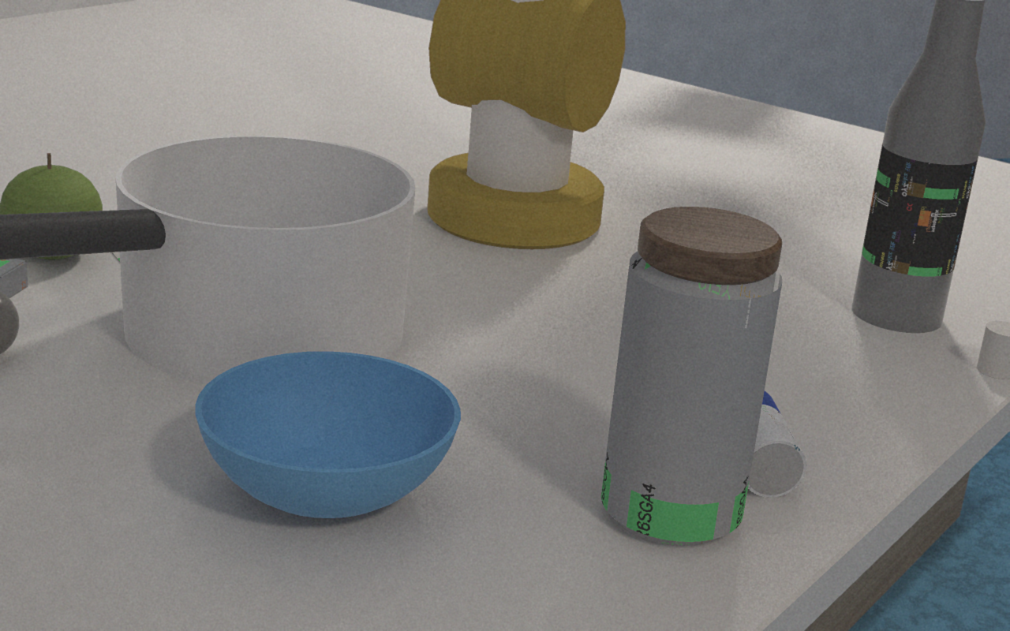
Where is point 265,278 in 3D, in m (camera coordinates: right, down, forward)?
(-0.127, -0.020, 0.780)

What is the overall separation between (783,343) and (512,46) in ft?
0.899

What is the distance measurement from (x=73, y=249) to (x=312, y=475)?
0.193 m

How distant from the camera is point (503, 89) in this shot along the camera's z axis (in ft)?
3.333

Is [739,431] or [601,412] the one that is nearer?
[739,431]

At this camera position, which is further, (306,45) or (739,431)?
(306,45)

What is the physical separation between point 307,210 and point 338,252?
0.155m

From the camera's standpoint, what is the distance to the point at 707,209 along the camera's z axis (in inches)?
27.02

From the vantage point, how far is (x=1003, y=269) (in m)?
1.085

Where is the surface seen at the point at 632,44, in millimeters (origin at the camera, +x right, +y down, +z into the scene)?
(368, -783, 4240)

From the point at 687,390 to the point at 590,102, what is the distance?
1.382ft

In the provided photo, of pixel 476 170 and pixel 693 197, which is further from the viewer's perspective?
pixel 693 197

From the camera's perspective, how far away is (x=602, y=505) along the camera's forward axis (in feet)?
2.371

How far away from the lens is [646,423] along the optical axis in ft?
2.197

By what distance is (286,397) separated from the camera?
748 mm

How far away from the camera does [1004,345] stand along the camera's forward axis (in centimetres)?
89.2

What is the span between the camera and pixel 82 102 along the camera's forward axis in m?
1.292

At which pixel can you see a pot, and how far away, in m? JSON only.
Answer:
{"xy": [243, 274], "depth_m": 0.778}
